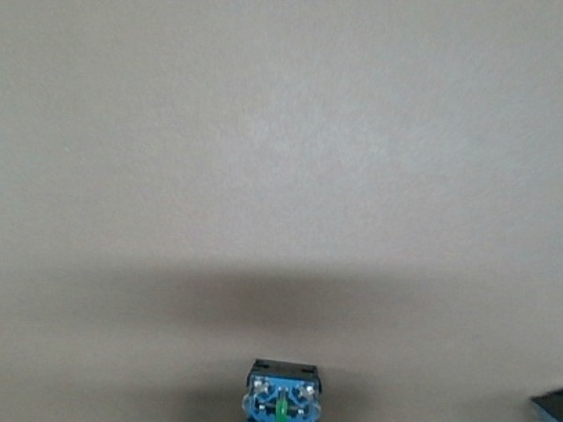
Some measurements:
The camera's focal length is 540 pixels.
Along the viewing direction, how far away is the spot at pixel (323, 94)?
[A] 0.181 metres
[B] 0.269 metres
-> [B] 0.269 metres
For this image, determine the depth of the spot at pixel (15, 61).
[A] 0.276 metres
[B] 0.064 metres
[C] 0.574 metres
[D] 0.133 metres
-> [A] 0.276 metres
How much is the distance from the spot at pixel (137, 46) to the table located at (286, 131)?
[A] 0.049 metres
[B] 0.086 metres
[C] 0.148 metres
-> [B] 0.086 metres
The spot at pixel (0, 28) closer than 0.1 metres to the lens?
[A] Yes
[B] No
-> [B] No
